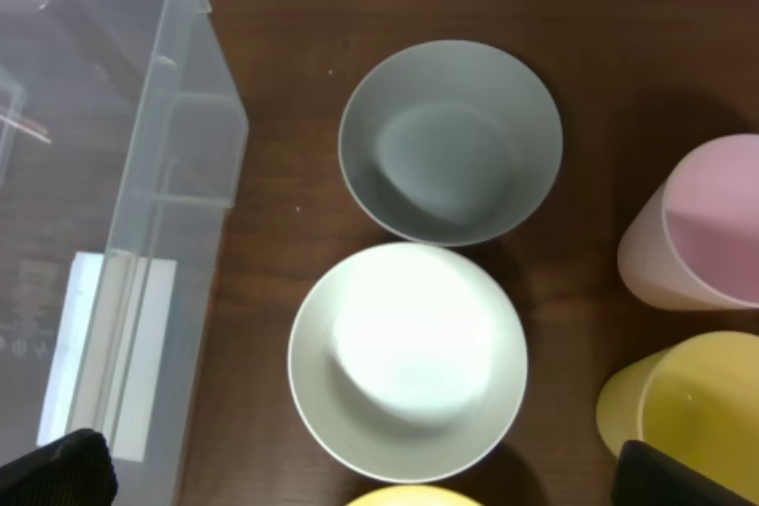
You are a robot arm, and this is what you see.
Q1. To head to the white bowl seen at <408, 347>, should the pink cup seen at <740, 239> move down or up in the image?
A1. down

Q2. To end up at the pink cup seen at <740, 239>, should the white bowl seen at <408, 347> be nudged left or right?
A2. right

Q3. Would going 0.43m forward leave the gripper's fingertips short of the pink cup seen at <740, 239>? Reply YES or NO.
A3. NO

